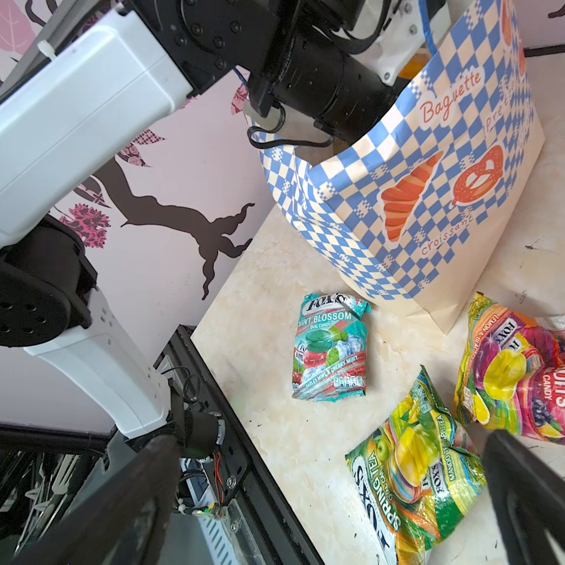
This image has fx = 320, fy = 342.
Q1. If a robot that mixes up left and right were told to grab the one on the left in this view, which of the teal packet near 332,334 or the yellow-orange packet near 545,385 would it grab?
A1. The yellow-orange packet.

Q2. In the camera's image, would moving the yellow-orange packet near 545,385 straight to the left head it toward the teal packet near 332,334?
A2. Yes.

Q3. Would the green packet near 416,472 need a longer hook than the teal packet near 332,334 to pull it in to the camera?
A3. No.

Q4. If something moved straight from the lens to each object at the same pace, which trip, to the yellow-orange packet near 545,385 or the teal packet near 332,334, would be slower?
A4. The teal packet.

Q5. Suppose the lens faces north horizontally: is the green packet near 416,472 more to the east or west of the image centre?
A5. East.

